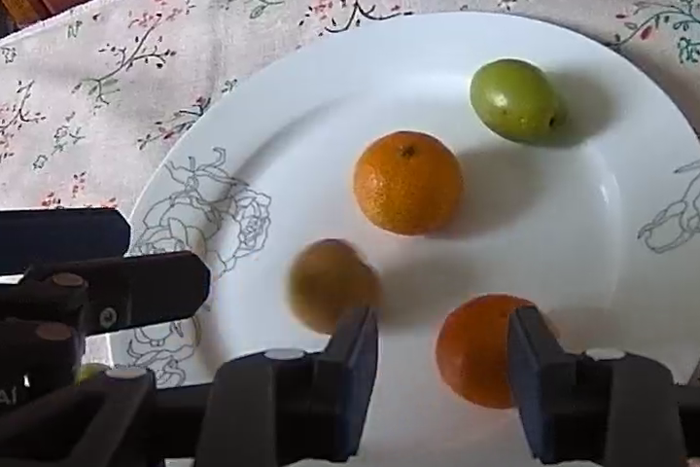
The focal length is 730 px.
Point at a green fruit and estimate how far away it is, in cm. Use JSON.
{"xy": [515, 98], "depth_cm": 23.8}
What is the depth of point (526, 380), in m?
0.108
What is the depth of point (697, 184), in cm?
21.4
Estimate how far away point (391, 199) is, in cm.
22.6
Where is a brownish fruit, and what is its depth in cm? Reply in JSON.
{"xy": [332, 282], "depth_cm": 21.1}
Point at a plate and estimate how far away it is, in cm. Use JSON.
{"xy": [619, 197], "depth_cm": 22.6}
